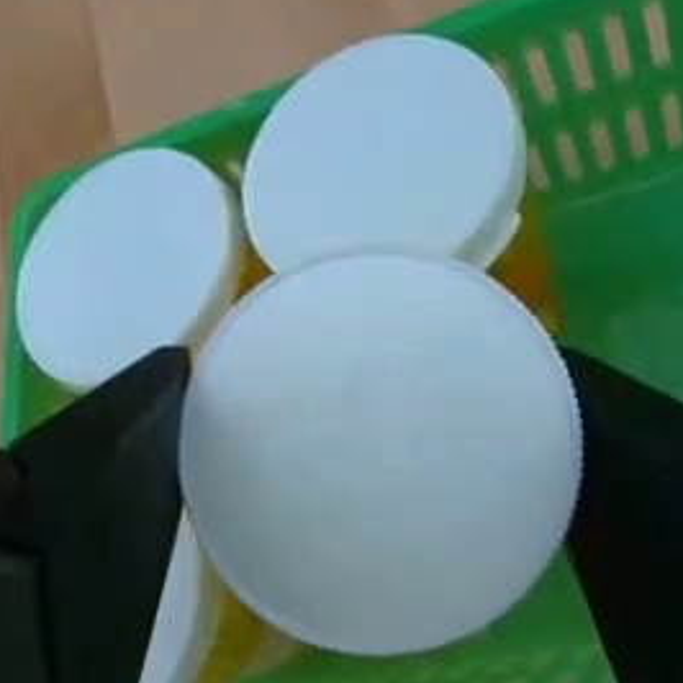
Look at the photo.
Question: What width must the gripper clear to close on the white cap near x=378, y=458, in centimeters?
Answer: 4.1 centimeters

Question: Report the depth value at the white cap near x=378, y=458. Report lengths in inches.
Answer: The camera is 3.4 inches from the white cap near x=378, y=458.

